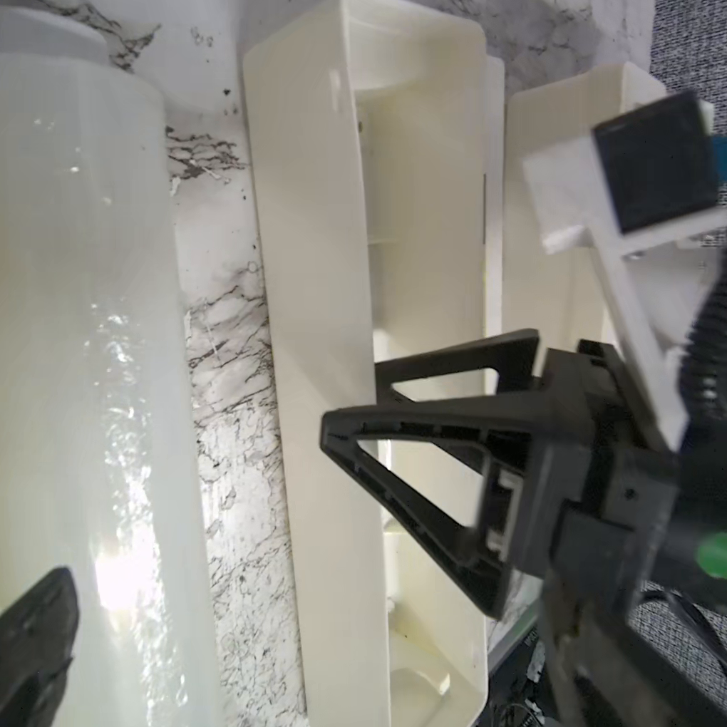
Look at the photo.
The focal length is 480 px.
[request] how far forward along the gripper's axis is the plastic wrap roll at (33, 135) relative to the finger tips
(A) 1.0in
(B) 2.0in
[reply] (B) 2.0in
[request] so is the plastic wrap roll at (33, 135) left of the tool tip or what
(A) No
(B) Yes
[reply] (B) Yes
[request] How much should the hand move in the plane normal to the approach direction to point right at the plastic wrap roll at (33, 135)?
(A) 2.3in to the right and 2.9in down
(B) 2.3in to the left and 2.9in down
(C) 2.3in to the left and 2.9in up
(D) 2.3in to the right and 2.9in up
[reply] (C) 2.3in to the left and 2.9in up
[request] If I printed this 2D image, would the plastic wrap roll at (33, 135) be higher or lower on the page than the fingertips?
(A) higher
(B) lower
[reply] (A) higher
